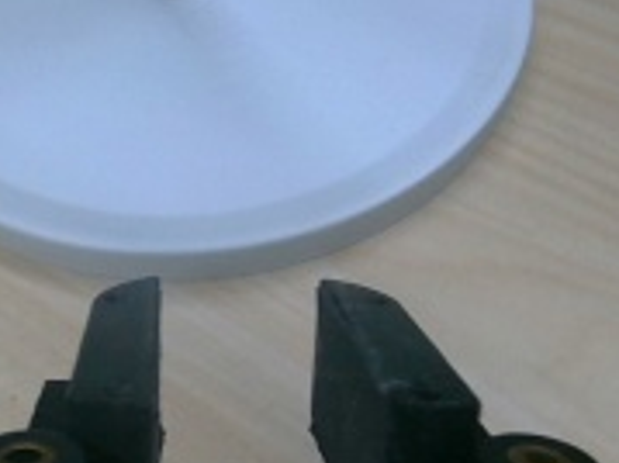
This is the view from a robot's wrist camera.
The point at 475,316 and the point at 572,43: which is further from the camera?
=> point at 572,43
Let me know whether the point at 395,243 is farther from the camera than 14 cm. (Y/N)
=> Y.
in the picture how much farther away the point at 25,167 is than the point at 433,412
Answer in cm. Digits only.
=> 11.9
Out of the point at 330,371 and the point at 233,450, which one is the farther away?
=> point at 233,450
Can you estimate how far the point at 433,412 is from the point at 330,371 in cm? Digits only.
=> 2.5
If I drew a straight line from the point at 395,243 to the point at 572,43, how long would it be in cm? Digits only.
=> 9.3
